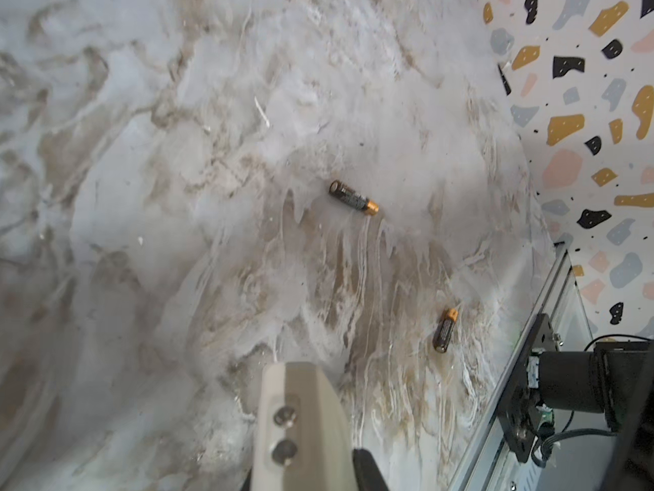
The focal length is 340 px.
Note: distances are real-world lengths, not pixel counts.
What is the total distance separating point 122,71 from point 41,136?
0.050 meters

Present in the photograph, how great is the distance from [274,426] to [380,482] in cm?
2.9

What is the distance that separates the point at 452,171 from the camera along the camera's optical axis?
39.0 cm

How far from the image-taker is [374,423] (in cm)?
23.3

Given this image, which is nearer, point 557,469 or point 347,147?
point 347,147

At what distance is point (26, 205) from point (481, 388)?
380 mm

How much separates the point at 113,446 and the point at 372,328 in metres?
0.173

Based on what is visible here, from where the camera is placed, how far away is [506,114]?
55.2 centimetres

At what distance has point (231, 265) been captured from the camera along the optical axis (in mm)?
184

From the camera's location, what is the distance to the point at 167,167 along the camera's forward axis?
0.172 meters

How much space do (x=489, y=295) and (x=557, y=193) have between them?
0.348 meters

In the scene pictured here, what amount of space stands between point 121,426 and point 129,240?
0.075 metres

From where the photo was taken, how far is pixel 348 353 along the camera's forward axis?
23.0 centimetres

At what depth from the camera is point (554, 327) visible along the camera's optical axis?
516 millimetres

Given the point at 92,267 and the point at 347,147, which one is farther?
the point at 347,147

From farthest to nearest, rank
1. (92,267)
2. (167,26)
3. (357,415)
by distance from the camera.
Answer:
(357,415), (167,26), (92,267)

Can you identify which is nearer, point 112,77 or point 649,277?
point 112,77

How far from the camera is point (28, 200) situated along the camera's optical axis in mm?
130

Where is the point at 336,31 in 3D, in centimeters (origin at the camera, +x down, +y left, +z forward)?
(-16.0, -0.6, 29.4)

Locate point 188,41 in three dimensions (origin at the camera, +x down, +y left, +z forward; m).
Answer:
(-0.105, 0.078, 0.196)

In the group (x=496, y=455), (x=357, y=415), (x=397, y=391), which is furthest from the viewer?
(x=496, y=455)

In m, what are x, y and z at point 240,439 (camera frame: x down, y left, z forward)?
(0.094, 0.045, 0.166)

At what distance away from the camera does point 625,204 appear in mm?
582
